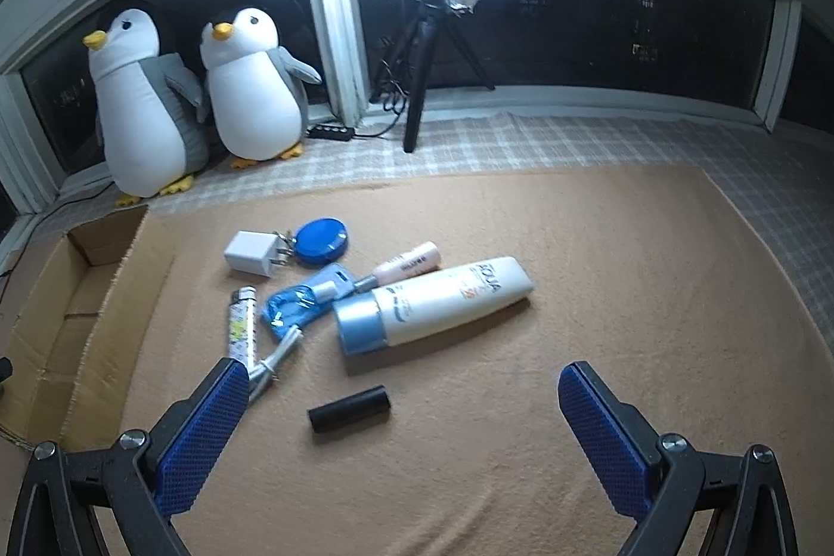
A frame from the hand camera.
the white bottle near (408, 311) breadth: 41 millimetres
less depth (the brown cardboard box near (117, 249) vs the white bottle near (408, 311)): the white bottle
